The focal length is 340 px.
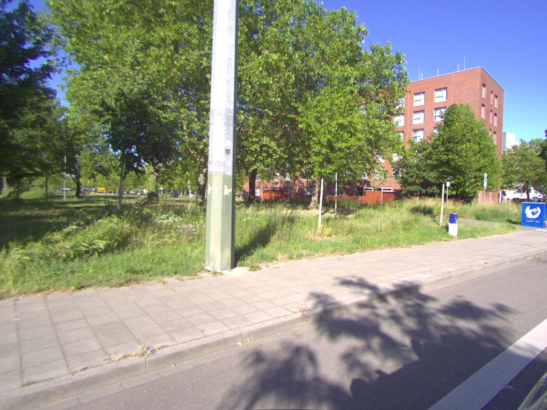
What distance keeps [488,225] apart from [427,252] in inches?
400

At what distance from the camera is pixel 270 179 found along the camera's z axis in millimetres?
68157

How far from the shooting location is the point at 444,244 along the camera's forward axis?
1044 cm

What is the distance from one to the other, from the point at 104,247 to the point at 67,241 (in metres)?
0.78

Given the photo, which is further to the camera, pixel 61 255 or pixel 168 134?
pixel 168 134

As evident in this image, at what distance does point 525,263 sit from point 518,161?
73656mm

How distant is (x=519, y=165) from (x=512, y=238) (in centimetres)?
6559

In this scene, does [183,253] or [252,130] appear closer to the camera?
[183,253]

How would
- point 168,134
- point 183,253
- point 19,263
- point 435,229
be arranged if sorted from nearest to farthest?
1. point 19,263
2. point 183,253
3. point 435,229
4. point 168,134

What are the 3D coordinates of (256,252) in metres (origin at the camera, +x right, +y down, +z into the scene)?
(-0.37, 0.99, 7.44)

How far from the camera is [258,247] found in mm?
7754

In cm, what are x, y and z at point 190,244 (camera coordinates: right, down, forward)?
(-199, 91, 828)

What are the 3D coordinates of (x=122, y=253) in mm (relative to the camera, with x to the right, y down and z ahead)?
(-3010, 926, 6948)

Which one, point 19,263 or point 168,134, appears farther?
point 168,134

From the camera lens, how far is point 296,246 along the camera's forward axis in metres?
8.51

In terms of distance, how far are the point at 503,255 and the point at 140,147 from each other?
12702 millimetres

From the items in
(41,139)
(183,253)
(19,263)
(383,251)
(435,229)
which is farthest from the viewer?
(41,139)

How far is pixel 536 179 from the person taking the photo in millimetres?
68243

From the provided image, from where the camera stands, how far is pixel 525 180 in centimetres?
6596

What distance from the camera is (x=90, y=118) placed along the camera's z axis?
1164 inches

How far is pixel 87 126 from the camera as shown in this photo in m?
25.0

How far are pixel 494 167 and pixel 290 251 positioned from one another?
147ft

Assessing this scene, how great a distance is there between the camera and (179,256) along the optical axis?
7.04 meters
